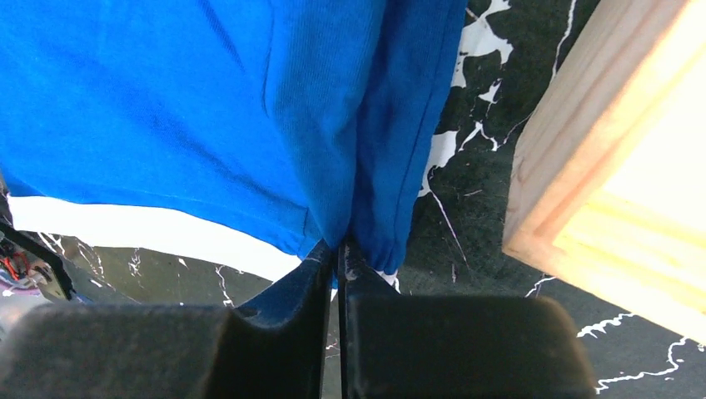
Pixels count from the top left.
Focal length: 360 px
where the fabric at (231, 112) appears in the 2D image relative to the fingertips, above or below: Above
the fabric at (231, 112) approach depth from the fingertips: 2.2 centimeters
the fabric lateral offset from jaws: Left 3.4 centimeters
